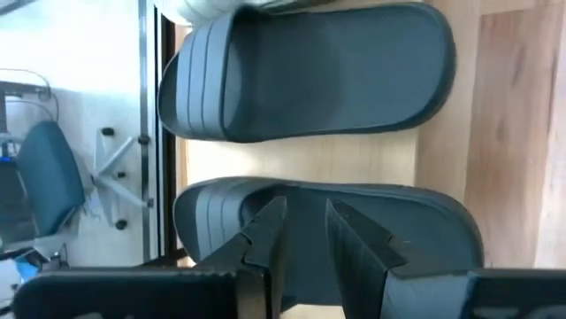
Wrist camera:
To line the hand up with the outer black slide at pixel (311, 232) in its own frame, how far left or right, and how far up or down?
right by 0.8 cm and down by 5.6 cm
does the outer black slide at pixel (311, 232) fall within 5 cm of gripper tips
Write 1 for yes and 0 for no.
0
